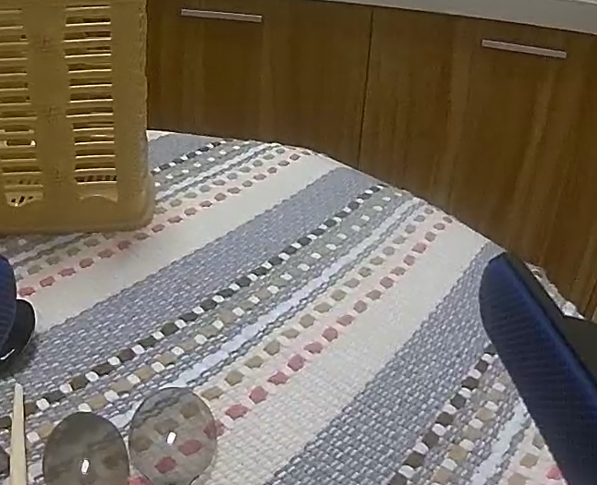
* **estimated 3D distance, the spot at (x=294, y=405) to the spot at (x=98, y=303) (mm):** 112
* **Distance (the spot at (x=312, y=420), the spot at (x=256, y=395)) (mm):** 27
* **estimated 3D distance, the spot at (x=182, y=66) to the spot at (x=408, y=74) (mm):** 390
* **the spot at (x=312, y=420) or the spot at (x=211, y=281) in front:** spot at (x=312, y=420)
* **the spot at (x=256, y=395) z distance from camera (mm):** 238
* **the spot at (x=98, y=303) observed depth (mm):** 275
